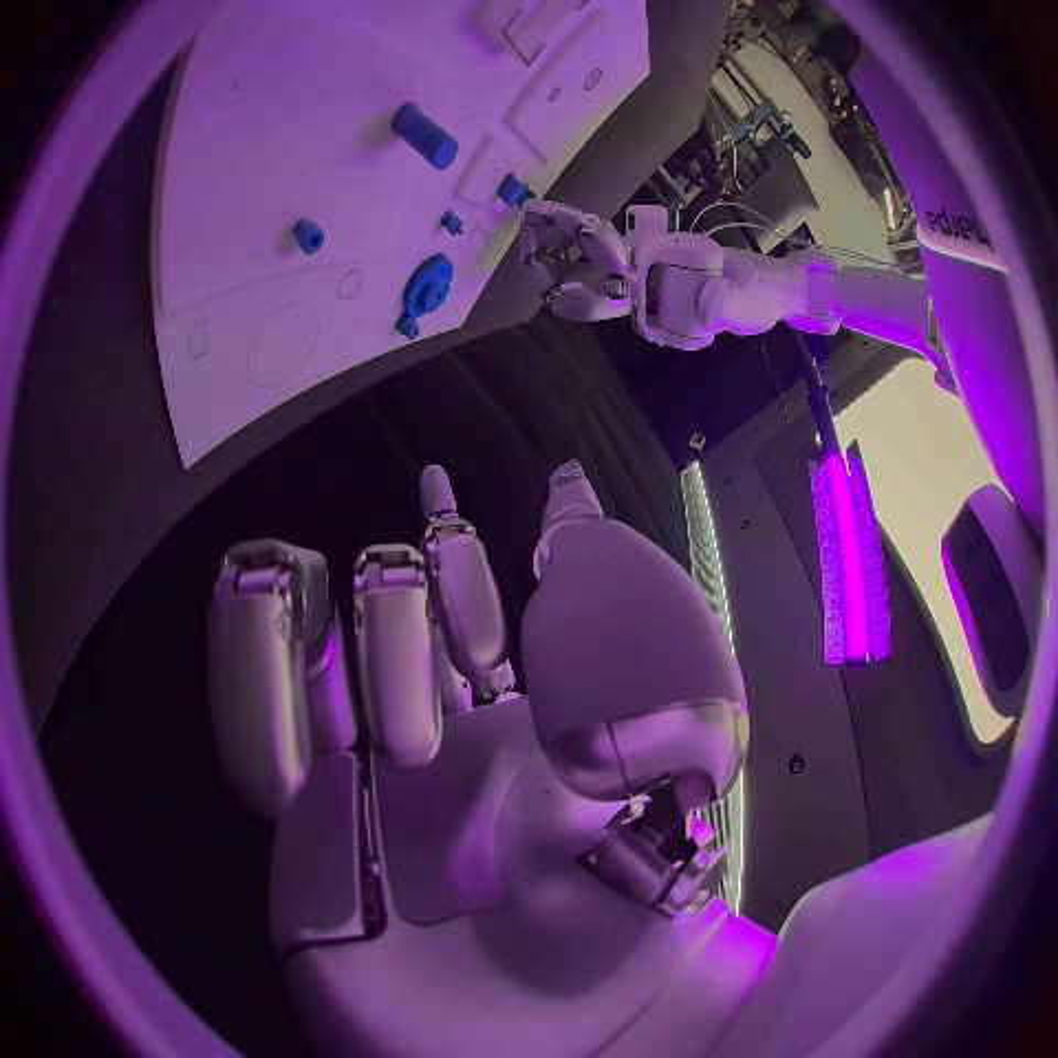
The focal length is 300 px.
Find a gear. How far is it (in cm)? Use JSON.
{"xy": [426, 285], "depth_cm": 24.4}
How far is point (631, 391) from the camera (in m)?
2.63
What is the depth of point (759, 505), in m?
1.67
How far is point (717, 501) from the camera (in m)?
2.08
